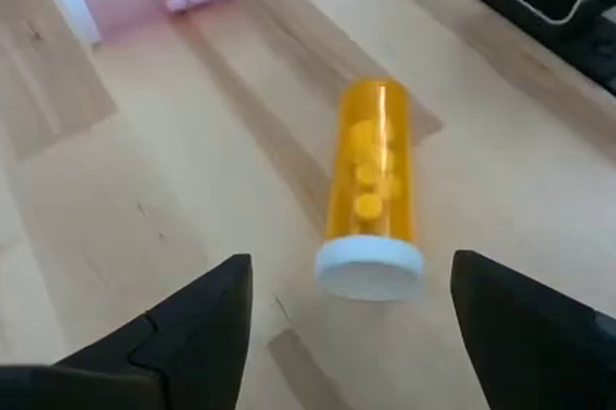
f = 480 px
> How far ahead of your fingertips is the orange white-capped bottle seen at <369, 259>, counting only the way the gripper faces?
6 millimeters.
